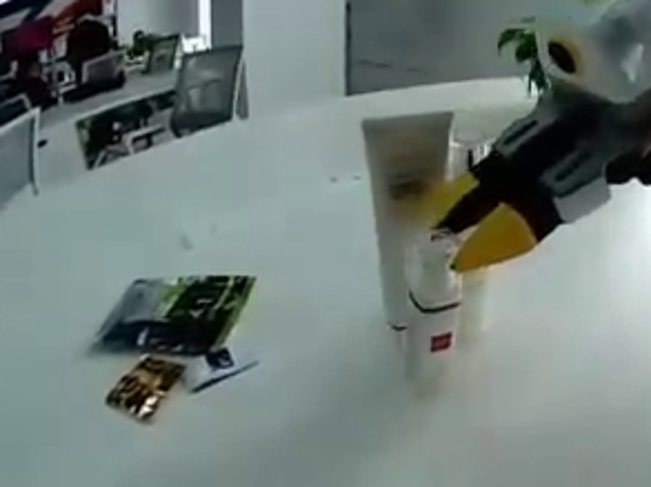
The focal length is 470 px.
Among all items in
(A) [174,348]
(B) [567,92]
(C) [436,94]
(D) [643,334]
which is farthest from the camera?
(C) [436,94]

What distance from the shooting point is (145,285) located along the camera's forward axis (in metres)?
0.51

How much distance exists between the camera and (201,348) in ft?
1.31

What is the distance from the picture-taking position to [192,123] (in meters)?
2.22

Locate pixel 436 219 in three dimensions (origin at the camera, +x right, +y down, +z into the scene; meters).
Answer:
(0.070, -0.016, 0.291)

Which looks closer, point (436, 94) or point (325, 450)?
point (325, 450)

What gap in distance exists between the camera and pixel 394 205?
0.973 ft

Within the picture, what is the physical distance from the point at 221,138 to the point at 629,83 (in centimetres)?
92.0

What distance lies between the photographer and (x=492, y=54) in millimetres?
2749

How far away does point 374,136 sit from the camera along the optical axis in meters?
0.28

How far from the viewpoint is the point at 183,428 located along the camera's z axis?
32.7 centimetres

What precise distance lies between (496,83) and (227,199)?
1.09 m

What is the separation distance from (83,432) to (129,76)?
12.086 ft

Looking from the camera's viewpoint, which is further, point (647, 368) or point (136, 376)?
point (136, 376)

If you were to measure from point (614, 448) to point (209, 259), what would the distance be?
1.497ft

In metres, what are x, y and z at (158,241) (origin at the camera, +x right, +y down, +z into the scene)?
(-0.229, -0.009, 0.610)

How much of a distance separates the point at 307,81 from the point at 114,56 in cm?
157.6

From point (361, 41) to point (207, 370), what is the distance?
382.7cm

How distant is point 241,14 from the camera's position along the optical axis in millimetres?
2640

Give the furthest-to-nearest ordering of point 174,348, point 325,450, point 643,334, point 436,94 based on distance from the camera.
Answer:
1. point 436,94
2. point 174,348
3. point 643,334
4. point 325,450

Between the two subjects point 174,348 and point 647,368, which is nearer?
point 647,368

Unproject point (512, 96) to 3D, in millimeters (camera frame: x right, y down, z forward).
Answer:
(504, -435, 1224)

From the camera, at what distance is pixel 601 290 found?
40.0cm
